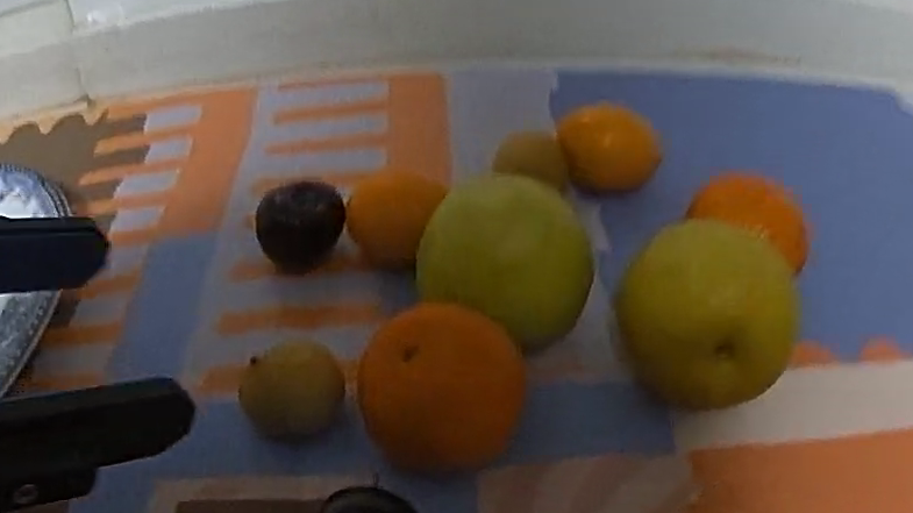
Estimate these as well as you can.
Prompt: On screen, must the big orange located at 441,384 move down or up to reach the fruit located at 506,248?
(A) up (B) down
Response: A

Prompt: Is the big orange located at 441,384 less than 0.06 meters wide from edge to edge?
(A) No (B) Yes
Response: B

